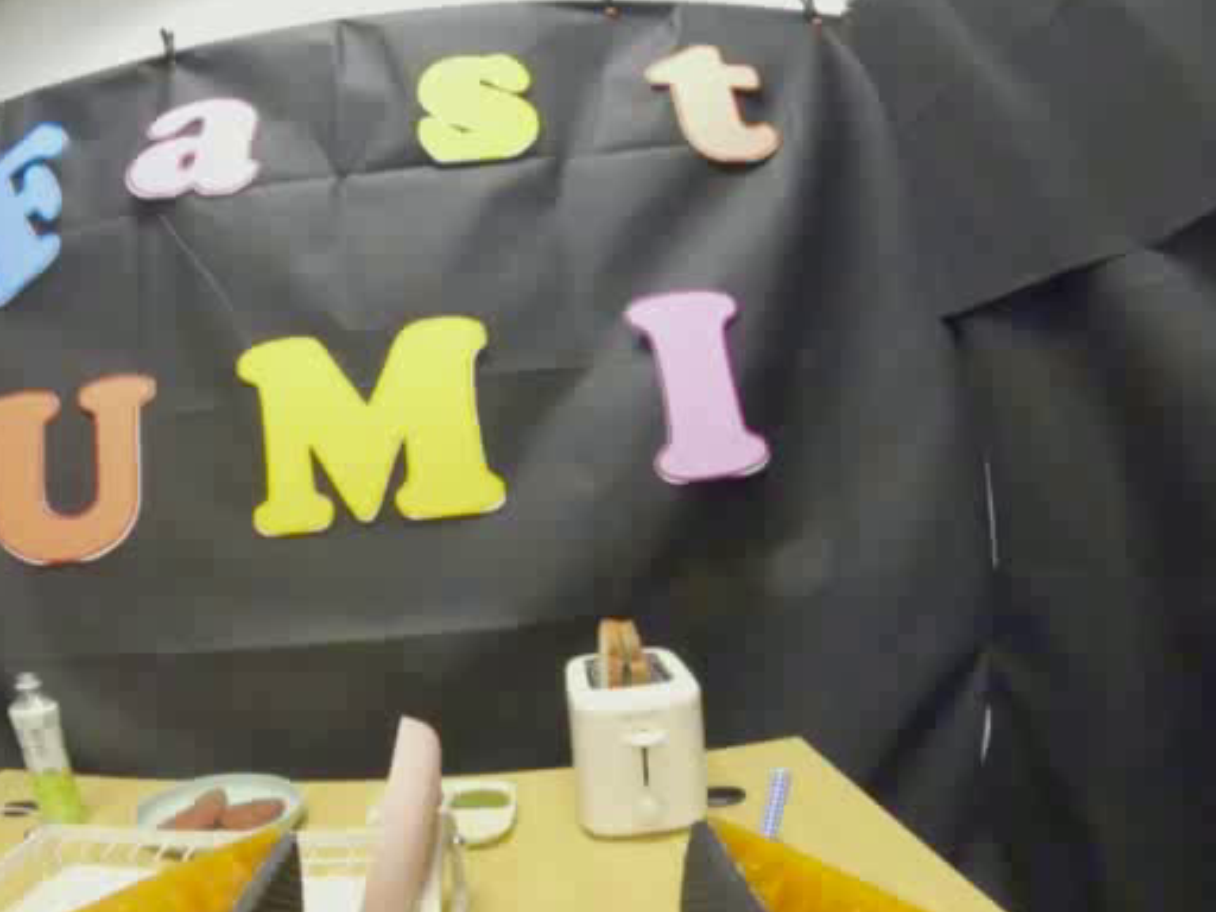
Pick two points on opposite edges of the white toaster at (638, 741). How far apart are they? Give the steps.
True size ≈ 12.2 cm
Edge pixels: (573, 749), (700, 735)
Size in the image = √((700 − 573)² + (749 − 735)²) = 128 px
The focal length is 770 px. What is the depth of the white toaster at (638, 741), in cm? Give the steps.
Depth = focal length × true size ÷ size in the image = 770 × 12.2 ÷ 128 = 73.4 cm
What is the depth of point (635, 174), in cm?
101.9
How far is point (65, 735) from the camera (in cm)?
100.3
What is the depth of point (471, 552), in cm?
102.4
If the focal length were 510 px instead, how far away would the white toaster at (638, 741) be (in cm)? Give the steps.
Depth = focal length × true size ÷ size in the image = 510 × 12.2 ÷ 128 = 48.6 cm
